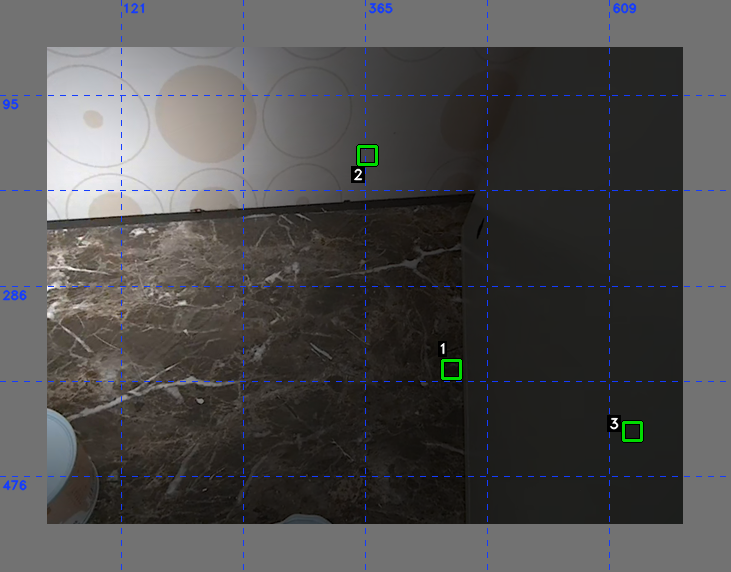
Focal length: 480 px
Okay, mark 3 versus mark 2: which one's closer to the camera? mark 3
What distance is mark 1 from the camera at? 480 millimeters
